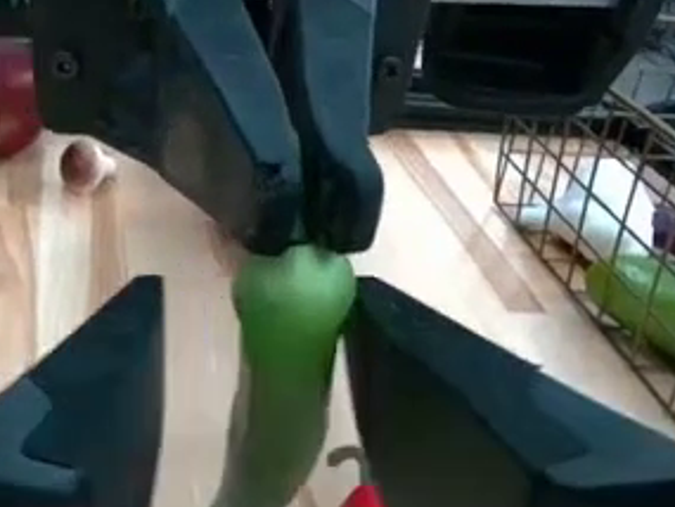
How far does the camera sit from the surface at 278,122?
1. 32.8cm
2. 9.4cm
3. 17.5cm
2.
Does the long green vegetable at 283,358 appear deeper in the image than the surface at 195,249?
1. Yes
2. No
2.
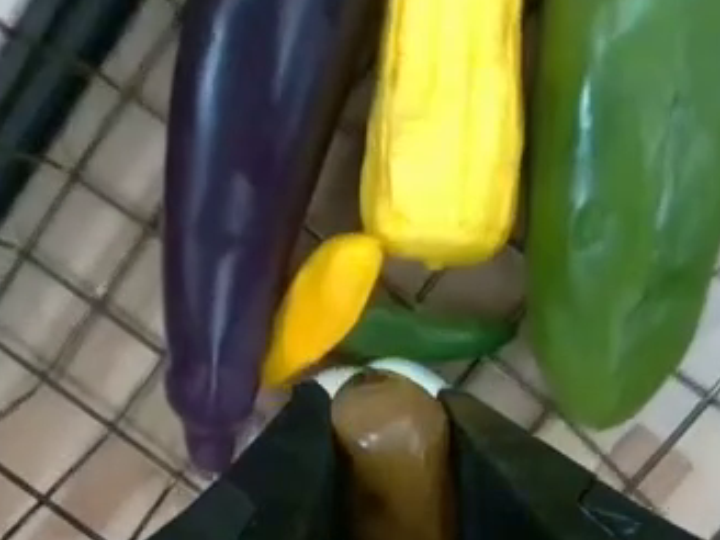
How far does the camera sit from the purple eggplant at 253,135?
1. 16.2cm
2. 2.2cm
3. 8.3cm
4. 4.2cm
1.
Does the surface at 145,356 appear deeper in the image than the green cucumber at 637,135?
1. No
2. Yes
2.
